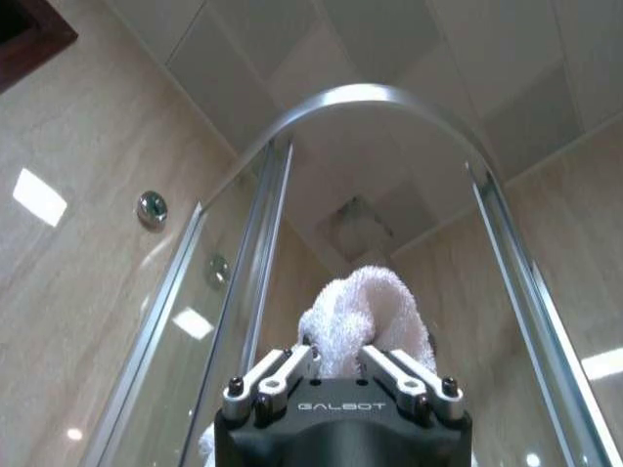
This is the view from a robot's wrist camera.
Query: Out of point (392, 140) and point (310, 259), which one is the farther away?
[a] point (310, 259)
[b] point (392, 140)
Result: [a]
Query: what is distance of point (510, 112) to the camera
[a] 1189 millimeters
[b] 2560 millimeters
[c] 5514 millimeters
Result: [a]
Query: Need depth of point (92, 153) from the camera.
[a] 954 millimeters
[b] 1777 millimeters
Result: [a]
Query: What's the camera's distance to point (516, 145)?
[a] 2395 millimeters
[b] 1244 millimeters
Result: [b]
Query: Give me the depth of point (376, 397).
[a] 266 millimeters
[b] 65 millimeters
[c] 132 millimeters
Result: [c]
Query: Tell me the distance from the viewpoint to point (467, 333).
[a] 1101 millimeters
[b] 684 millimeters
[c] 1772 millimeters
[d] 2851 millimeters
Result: [a]
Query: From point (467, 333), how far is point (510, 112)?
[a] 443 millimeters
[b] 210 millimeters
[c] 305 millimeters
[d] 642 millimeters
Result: [d]
